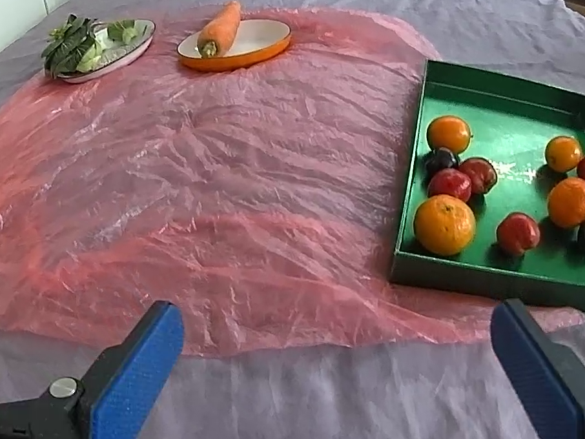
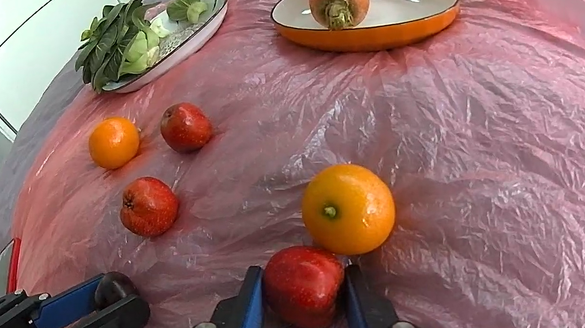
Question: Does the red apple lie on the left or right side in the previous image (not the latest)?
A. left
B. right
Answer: B

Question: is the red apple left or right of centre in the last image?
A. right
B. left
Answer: B

